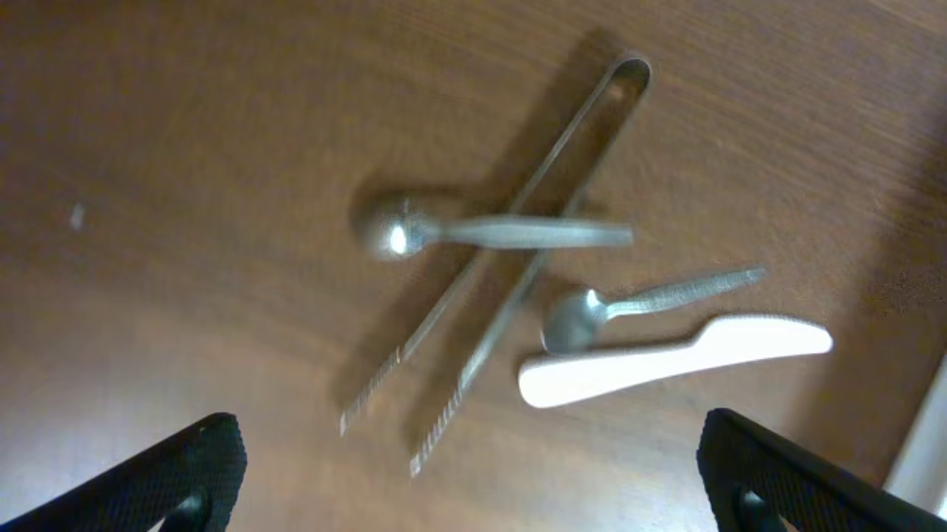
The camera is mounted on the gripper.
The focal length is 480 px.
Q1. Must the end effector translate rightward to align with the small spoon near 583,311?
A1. yes

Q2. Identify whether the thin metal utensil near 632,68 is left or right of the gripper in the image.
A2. Relative to the end effector, the thin metal utensil near 632,68 falls on the right.

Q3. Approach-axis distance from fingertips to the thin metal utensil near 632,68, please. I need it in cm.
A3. The forward offset of the thin metal utensil near 632,68 from the gripper's fingertips along the approach axis is 19 cm.

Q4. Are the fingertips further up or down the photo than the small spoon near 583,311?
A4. In the photo, the fingertips appear further down.

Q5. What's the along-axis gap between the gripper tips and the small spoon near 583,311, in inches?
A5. In the pointing direction, the distance still to close between the jaws and the small spoon near 583,311 is 6 in.

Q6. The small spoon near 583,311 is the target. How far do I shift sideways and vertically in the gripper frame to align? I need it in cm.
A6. Aligning the claw with the small spoon near 583,311 in gripper coordinates takes 6 cm right and 6 cm down.

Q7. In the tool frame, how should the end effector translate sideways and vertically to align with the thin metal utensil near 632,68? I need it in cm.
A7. To line the gripper up with the thin metal utensil near 632,68 in its own frame, it should move 8 cm right and 6 cm up.

